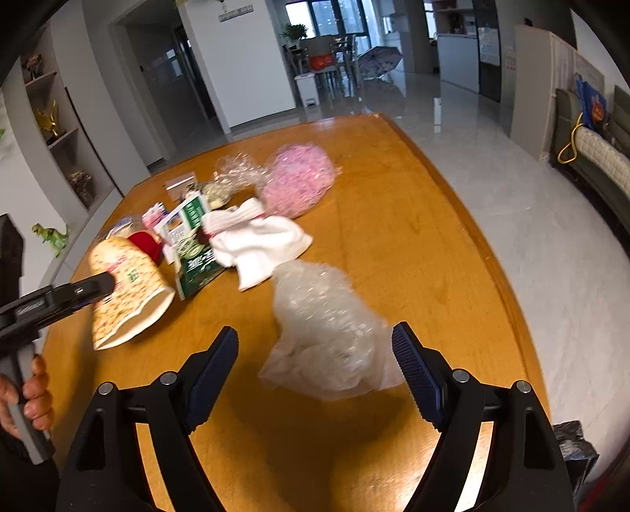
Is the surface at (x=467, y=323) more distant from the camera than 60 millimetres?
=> yes
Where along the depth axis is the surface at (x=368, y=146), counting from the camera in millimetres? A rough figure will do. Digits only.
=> 353
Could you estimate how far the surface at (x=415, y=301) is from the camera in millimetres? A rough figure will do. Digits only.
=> 174
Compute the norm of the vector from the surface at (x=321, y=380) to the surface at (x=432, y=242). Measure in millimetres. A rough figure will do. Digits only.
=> 157
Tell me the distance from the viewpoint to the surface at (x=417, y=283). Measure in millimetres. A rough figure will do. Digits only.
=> 184
